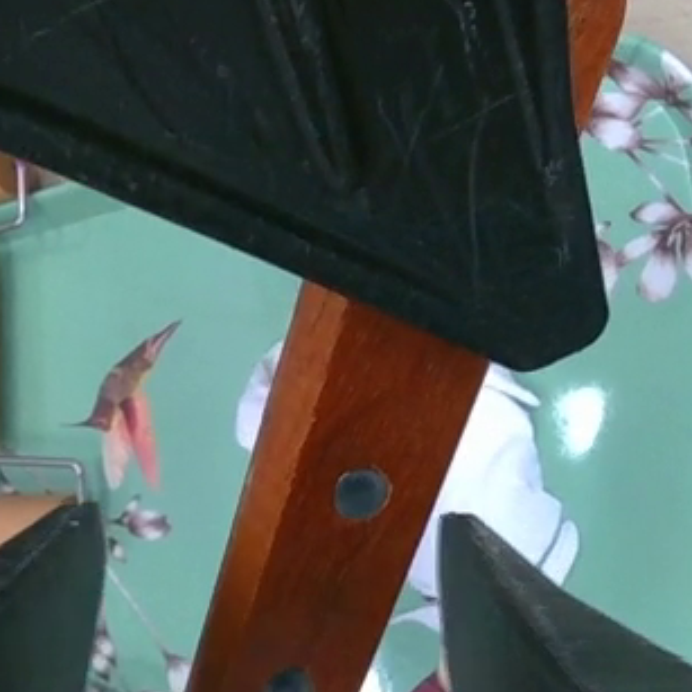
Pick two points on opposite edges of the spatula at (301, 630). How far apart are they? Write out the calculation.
Real size ≈ 2.2 cm
Edges: (213, 601), (373, 655)
Size in pixels = √((373 − 213)² + (655 − 601)²) = 169 px
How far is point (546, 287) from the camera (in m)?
0.104
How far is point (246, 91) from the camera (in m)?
0.087
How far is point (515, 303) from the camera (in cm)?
10.4
